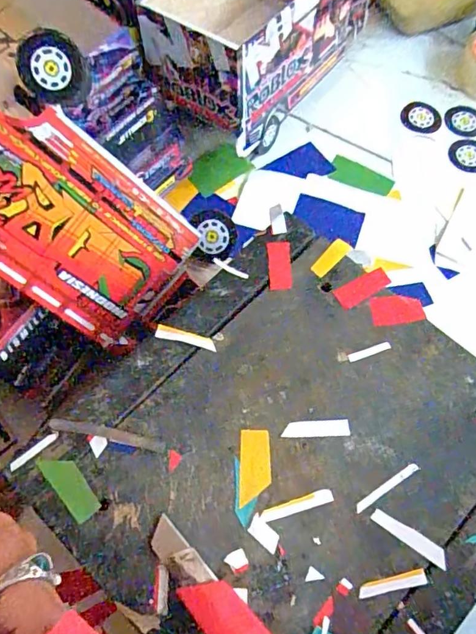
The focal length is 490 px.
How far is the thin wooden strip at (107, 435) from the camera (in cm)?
32.5
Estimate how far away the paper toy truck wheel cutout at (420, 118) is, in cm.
68.1
